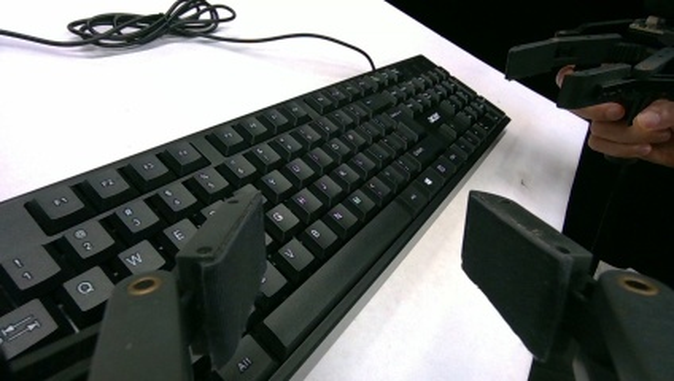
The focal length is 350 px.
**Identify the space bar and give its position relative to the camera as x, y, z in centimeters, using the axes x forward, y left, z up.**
(14.4, 1.8, -5.4)

